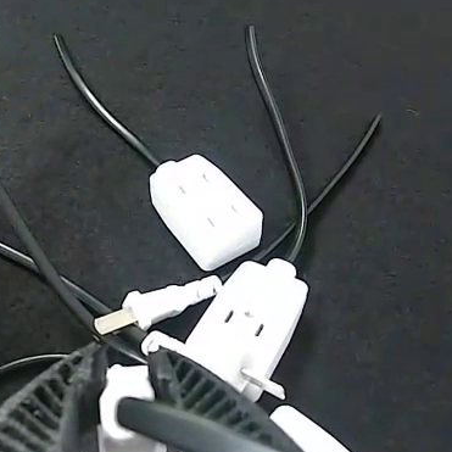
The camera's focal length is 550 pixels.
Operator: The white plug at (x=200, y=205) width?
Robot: 0.033m
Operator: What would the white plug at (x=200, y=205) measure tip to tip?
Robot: 0.054m
